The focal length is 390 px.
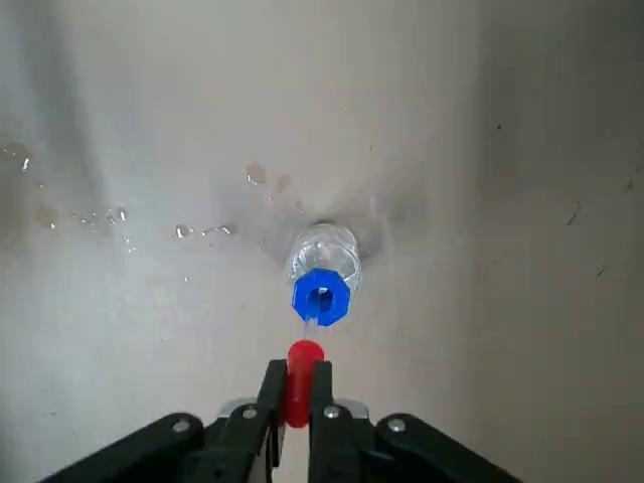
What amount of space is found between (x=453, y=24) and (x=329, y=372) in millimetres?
280

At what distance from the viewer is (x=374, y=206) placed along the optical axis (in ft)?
1.083

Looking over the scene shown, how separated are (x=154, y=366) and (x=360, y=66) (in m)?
0.334

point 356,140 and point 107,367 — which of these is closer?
point 356,140

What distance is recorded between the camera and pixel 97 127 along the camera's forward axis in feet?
1.071

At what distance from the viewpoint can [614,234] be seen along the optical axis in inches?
12.83

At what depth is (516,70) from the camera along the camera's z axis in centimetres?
29.8

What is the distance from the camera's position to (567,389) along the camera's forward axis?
14.32 inches

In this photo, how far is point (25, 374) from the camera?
39.1cm

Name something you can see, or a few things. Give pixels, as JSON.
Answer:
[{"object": "red rubber dropper bulb", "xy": [305, 381]}]

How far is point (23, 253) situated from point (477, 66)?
427 millimetres

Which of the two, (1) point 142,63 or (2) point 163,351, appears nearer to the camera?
(1) point 142,63

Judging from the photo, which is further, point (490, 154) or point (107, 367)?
point (107, 367)

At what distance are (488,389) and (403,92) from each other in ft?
0.926

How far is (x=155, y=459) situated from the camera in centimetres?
9.3

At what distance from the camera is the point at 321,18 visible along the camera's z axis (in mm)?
297

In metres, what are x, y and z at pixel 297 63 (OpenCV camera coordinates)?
(-0.020, -0.141, 0.305)

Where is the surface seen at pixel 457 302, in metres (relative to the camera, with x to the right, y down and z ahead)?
(0.120, 0.053, 0.348)
